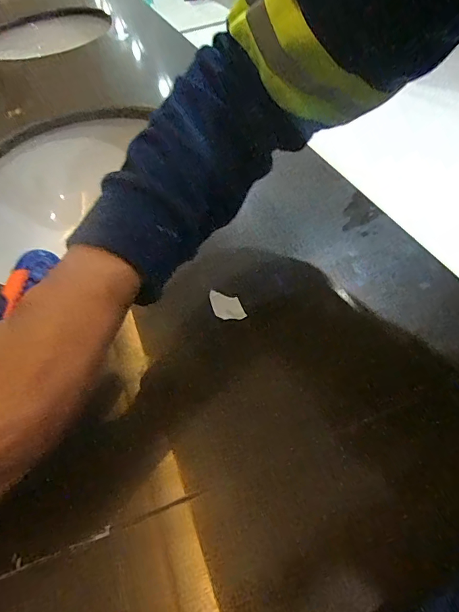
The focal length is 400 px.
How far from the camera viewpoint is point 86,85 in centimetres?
113.7

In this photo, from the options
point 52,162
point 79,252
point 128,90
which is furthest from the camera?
point 128,90

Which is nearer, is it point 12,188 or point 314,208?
point 314,208

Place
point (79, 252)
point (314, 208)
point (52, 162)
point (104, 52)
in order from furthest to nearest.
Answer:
point (104, 52), point (52, 162), point (314, 208), point (79, 252)

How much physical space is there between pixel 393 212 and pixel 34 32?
131.6 cm

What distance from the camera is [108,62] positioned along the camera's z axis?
42.82 inches

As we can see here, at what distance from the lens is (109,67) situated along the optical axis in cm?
111.2

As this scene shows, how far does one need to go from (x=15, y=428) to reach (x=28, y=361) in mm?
34

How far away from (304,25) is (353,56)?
1.43 inches

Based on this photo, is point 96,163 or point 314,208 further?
point 96,163

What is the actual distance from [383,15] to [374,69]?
0.029 metres

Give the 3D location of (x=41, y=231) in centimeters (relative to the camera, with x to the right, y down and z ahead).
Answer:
(-34.2, -13.5, 73.2)

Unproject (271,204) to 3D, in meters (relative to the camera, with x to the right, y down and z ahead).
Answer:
(0.046, -0.114, 0.449)

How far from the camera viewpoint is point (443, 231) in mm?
705

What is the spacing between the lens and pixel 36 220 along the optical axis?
28.09 inches

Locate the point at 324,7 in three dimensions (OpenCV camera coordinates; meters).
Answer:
(0.055, -0.173, 0.234)

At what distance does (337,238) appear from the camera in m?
0.410

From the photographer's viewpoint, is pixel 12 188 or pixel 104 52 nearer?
pixel 12 188

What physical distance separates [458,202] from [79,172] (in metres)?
0.675

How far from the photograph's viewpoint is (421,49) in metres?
0.249

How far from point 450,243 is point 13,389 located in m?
0.726

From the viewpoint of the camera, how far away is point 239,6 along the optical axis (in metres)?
0.277

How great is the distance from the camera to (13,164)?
67.9 cm
